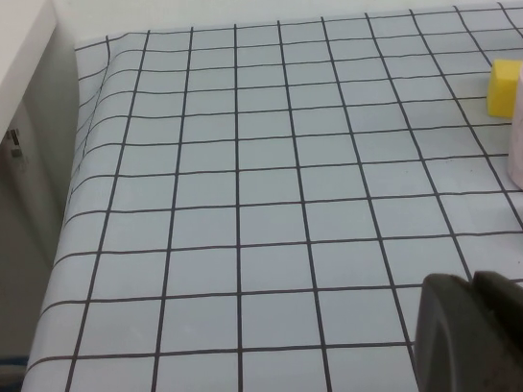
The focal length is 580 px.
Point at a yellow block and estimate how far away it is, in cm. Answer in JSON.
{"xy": [505, 70], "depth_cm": 52.4}
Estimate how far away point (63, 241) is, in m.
0.455
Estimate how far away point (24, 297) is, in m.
1.049
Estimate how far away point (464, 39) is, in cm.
65.6
